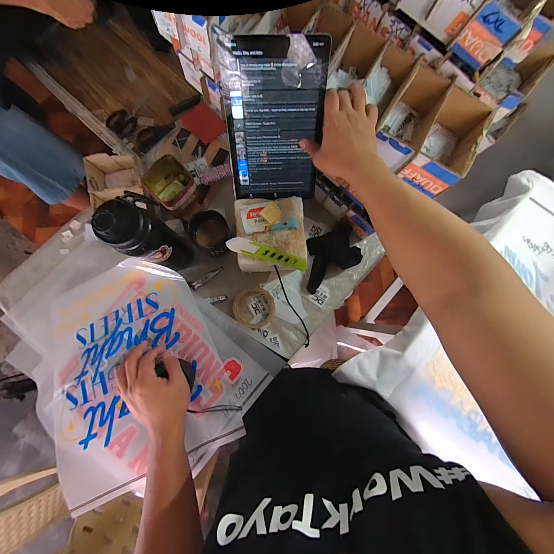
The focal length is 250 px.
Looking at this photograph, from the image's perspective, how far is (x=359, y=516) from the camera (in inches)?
7.81

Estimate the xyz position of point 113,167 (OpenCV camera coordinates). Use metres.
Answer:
(-0.381, -0.256, 0.579)

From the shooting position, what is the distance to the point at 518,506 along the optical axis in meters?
0.160

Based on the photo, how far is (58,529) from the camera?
114.1 centimetres

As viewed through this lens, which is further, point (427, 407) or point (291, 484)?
point (427, 407)

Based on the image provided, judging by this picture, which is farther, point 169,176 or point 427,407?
point 169,176

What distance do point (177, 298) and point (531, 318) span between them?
0.472 m

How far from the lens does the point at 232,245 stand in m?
0.471

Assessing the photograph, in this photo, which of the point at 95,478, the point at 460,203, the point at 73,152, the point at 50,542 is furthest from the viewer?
the point at 50,542

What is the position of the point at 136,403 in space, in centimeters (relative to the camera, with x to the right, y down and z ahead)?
(-21.3, 19.1, 37.6)

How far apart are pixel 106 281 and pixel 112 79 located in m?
0.584

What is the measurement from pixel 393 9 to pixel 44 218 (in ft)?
5.550

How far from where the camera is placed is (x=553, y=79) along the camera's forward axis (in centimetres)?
63.7

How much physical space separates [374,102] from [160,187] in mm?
480

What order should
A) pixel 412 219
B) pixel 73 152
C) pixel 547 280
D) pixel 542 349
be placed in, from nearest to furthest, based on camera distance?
pixel 542 349, pixel 412 219, pixel 547 280, pixel 73 152

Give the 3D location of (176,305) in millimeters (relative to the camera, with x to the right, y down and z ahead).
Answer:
(-188, 53, 463)

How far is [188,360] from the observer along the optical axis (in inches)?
18.01

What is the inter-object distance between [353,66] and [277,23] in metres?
0.160

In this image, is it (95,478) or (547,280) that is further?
(547,280)

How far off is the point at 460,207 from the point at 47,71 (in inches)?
55.53

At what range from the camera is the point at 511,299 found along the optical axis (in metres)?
0.216

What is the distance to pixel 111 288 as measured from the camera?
514 millimetres

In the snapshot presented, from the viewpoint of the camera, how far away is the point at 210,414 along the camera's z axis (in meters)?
0.436
